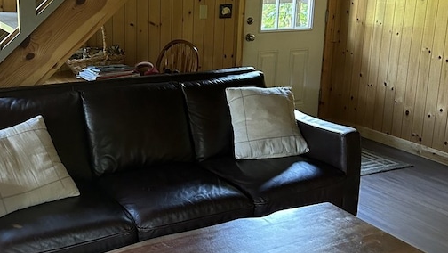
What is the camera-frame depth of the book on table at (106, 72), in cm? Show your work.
Edges: (76, 75), (135, 70)
Real span parallel to the image plane ≈ 39.2 cm
Span in the image = sqrt((135 - 76)^2 + (75 - 70)^2) = 59 px
Focal length ≈ 560 px
Distance = focal length * real span / span in the image = 560 * 39.2 / 59 = 372.1 cm
